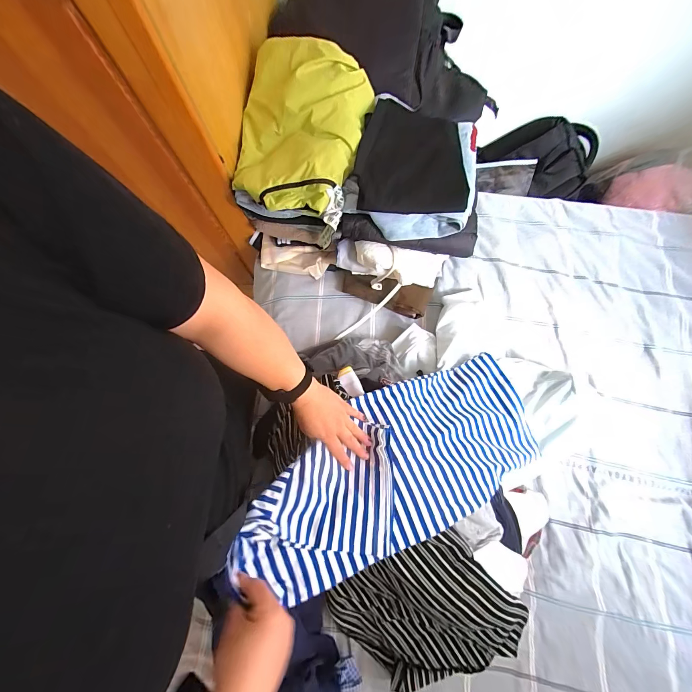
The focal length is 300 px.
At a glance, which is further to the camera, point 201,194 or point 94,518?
point 201,194

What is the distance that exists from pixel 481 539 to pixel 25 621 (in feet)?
2.05

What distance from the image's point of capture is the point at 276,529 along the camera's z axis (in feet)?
1.34

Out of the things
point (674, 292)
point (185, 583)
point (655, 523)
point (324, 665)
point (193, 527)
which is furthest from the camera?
point (674, 292)

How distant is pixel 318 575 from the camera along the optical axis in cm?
44.1

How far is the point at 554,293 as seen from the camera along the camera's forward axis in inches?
31.22

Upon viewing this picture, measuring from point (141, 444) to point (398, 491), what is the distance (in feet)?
1.31

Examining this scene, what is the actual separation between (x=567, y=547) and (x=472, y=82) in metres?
1.09

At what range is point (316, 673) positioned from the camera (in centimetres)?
55.3

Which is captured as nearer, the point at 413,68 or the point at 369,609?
the point at 369,609

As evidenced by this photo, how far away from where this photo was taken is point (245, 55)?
631 mm

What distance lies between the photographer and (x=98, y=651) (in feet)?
1.02

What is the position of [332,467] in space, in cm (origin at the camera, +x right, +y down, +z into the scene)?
(-2.3, 20.4, 50.0)

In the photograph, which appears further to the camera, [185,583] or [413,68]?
[413,68]

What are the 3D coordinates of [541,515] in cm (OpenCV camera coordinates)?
(42.6, 36.9, 65.0)

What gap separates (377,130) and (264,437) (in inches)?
27.35

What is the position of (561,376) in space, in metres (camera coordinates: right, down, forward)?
(0.461, 0.066, 0.639)

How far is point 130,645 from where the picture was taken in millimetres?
322

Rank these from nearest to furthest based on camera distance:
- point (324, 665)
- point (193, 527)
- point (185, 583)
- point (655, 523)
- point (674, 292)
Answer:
1. point (185, 583)
2. point (193, 527)
3. point (324, 665)
4. point (655, 523)
5. point (674, 292)

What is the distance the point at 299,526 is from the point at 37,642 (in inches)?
11.17

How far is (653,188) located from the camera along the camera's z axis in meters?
0.95

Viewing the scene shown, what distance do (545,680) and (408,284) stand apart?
86.2cm

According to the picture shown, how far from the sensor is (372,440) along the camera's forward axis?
53.2cm
